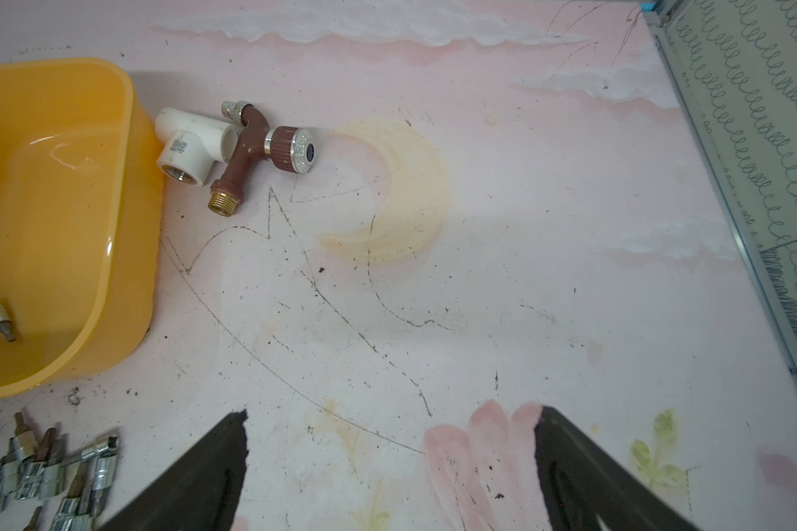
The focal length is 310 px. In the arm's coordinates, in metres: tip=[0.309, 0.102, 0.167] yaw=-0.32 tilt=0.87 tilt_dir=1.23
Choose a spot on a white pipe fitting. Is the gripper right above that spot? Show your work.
White pipe fitting: pixel (198, 139)
Going straight down, the gripper lands at: (381, 406)
Gap right in the picture ≈ -0.166 m
Gap up in the picture ≈ 0.199 m
Picture right, in the arm's axes = (cos(yaw), sin(yaw)) = (cos(-0.32), sin(-0.32)) = (0.949, -0.315)
Picture up, in the arm's axes = (-sin(yaw), cos(yaw)) = (0.315, 0.949)
Move = gap right × picture right + gap up × picture up = -0.166 × (0.949, -0.315) + 0.199 × (0.315, 0.949) = (-0.095, 0.241) m
Goal = tip + move = (0.309, 0.102) + (-0.095, 0.241) = (0.214, 0.343) m
Length of the move = √((-0.095)² + 0.241²) = 0.259 m
Lined up (within 0.02 m)? 0.259 ≥ 0.02, so no
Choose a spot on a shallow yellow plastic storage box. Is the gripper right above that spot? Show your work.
Shallow yellow plastic storage box: pixel (59, 182)
Going straight down, the gripper lands at: (381, 406)
Gap right in the picture ≈ -0.304 m
Gap up in the picture ≈ 0.172 m
Picture right, in the arm's axes = (cos(yaw), sin(yaw)) = (cos(-0.32), sin(-0.32)) = (0.949, -0.315)
Picture up, in the arm's axes = (-sin(yaw), cos(yaw)) = (0.315, 0.949)
Move = gap right × picture right + gap up × picture up = -0.304 × (0.949, -0.315) + 0.172 × (0.315, 0.949) = (-0.234, 0.259) m
Goal = tip + move = (0.309, 0.102) + (-0.234, 0.259) = (0.075, 0.361) m
Length of the move = √((-0.234)² + 0.259²) = 0.349 m
Lined up (within 0.02 m)? 0.349 ≥ 0.02, so no
